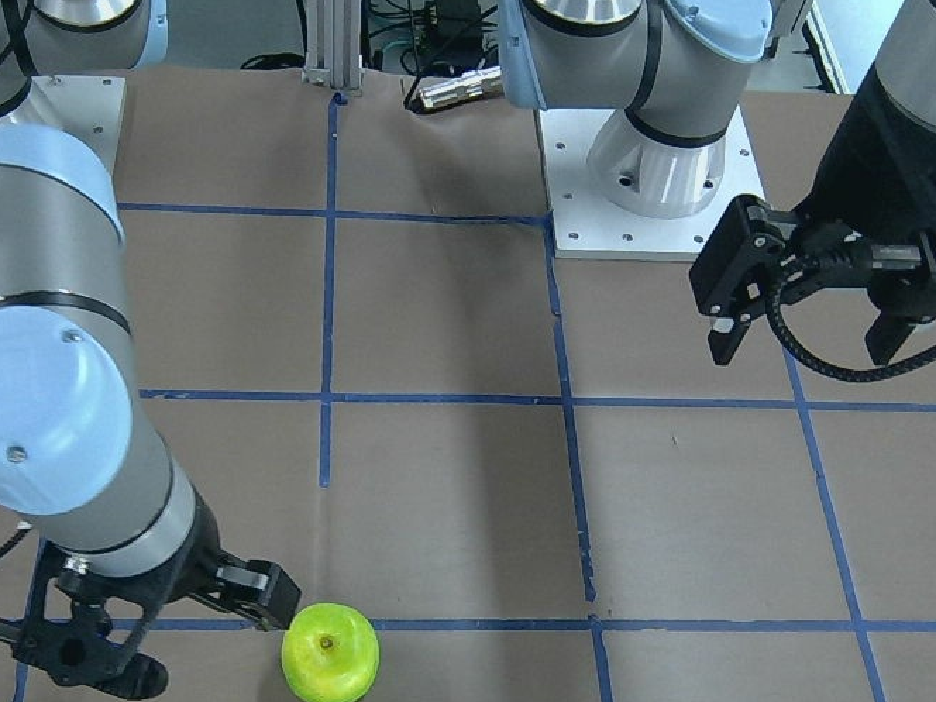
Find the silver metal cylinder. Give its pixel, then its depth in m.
(468, 85), 1.179 m
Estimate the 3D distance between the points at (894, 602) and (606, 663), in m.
0.279
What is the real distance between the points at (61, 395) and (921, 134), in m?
0.360
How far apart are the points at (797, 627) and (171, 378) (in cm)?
63.4
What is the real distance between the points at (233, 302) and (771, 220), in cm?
66.9
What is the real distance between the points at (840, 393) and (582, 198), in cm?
34.9
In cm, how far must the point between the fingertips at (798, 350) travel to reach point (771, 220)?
11.6
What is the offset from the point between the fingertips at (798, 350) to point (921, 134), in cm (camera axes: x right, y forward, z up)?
-1.5, -15.9, 6.6
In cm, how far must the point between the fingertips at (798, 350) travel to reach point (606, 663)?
37.7
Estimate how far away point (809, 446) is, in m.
0.969
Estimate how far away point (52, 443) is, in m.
0.390
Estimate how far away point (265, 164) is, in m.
1.126
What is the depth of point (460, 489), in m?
0.928
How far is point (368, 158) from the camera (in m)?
1.144
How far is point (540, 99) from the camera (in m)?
0.968
